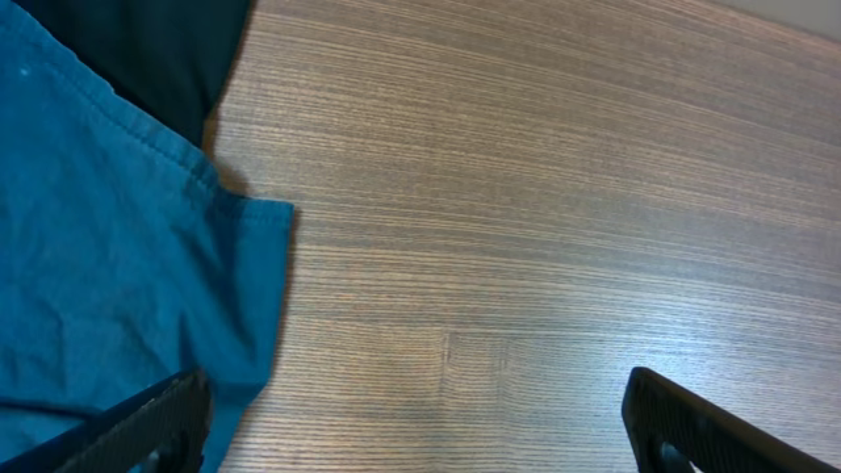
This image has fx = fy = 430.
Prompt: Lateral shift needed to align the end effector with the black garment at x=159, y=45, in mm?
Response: 143mm left.

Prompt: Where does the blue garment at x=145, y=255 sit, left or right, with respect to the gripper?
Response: Left.

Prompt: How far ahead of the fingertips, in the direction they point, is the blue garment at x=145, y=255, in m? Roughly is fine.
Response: Approximately 0.11m.

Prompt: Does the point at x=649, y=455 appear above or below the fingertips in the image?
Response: Below.

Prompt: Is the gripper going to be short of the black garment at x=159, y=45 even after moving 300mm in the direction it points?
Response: No.

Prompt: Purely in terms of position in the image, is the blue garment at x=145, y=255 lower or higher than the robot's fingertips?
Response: Higher.

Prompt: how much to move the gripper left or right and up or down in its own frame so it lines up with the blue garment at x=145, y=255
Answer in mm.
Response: 137mm left / 29mm down.

